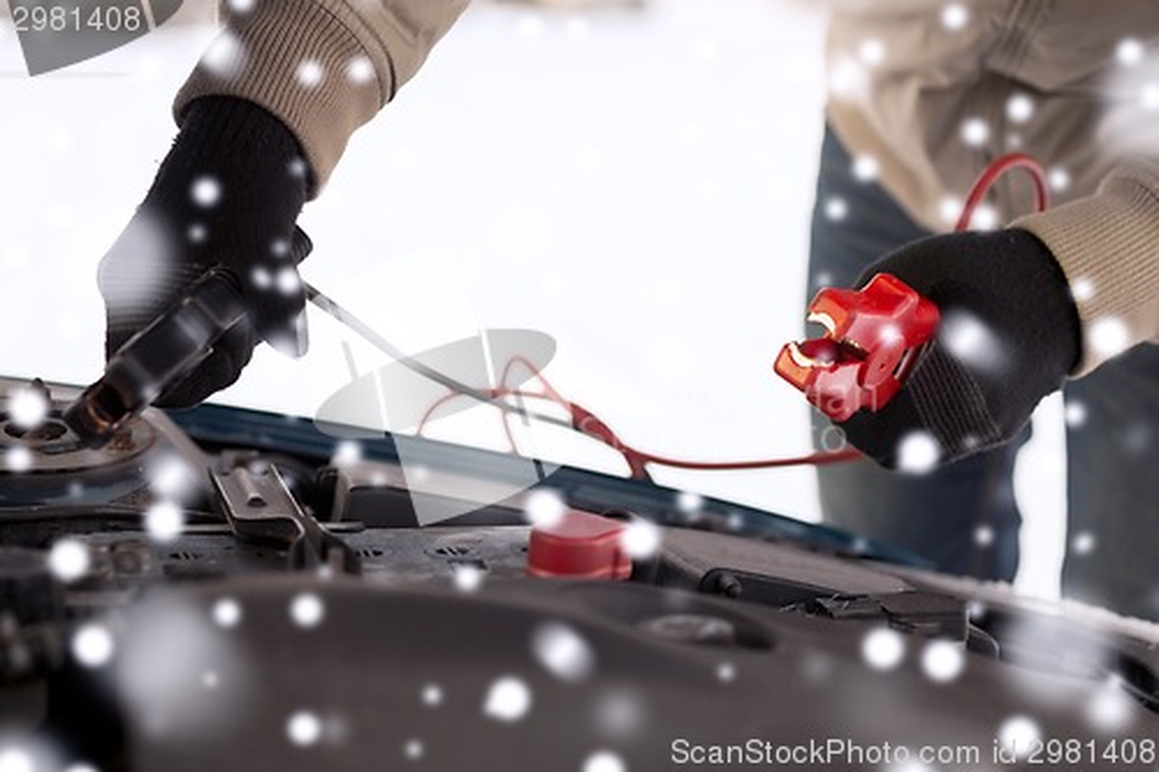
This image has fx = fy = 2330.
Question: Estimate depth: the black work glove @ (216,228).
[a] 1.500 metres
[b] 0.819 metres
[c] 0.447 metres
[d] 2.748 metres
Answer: [a]

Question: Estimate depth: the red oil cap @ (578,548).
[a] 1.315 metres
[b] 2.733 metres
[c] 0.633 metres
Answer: [a]

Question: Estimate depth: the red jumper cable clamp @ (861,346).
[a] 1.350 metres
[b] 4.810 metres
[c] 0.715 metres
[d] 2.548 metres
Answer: [a]

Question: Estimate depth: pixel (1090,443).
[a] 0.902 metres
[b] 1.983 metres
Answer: [b]

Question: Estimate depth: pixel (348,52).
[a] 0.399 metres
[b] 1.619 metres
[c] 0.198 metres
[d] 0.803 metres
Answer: [b]

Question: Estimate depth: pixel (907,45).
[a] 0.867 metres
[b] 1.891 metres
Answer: [b]

